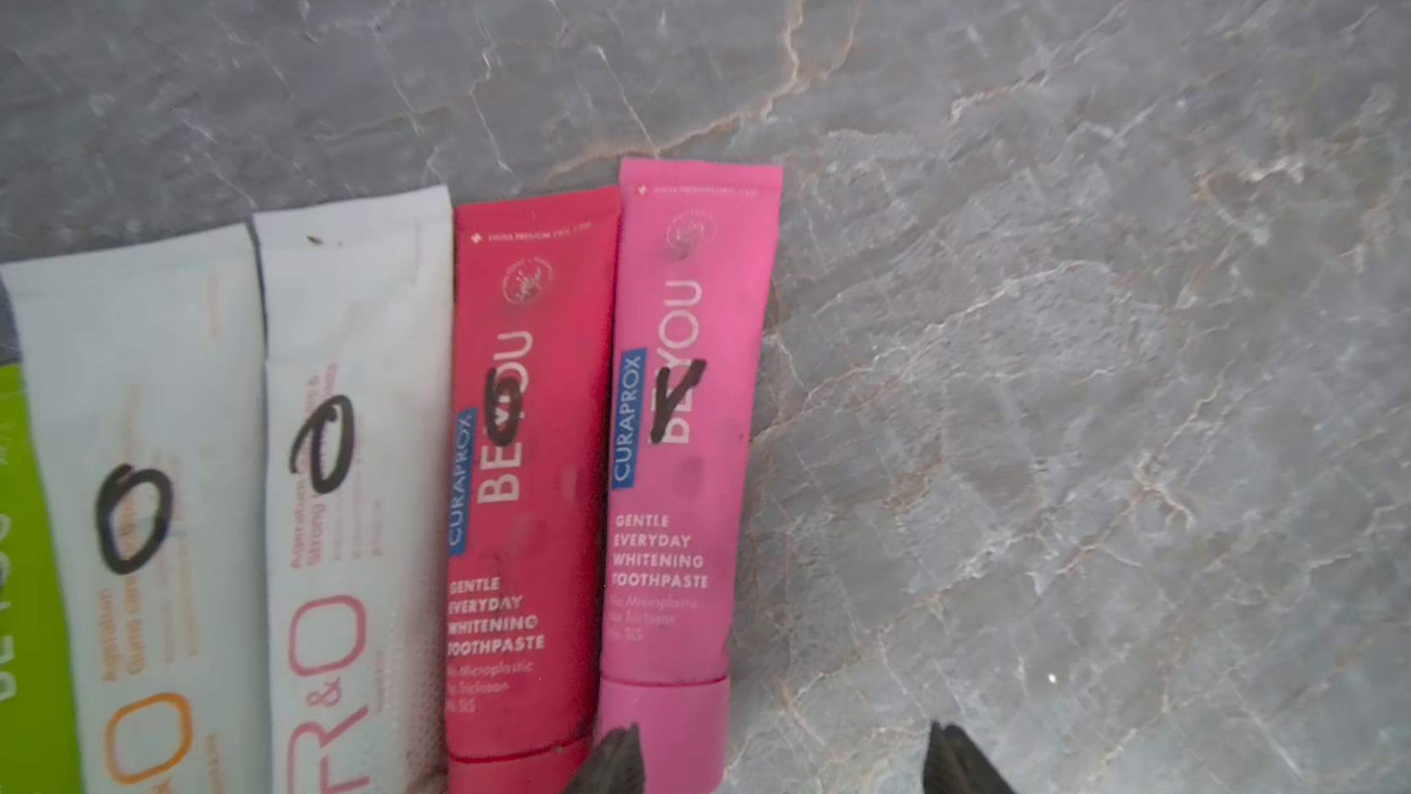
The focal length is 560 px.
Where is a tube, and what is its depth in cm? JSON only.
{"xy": [700, 214], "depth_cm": 15.2}
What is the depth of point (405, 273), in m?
0.146
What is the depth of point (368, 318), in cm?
14.0
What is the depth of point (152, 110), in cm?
15.9
